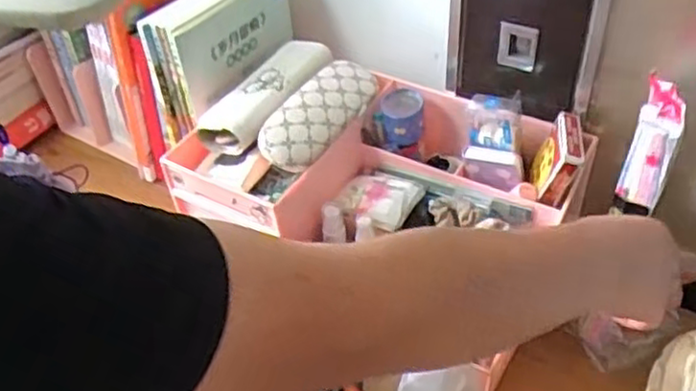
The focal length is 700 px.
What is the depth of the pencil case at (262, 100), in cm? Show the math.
Edge pixels: (207, 147), (323, 44)
Actual size ≈ 16.3 cm
Size in the image = sqrt((323 - 207)^2 + (147 - 44)^2) = 155 px
Distance = focal length * actual size / size in the image = 700 * 16.3 / 155 = 73.6 cm
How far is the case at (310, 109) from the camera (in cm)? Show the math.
Edge pixels: (269, 161), (364, 68)
Actual size ≈ 13.4 cm
Size in the image = sqrt((364 - 269)^2 + (161 - 68)^2) = 133 px
Distance = focal length * actual size / size in the image = 700 * 13.4 / 133 = 70.5 cm
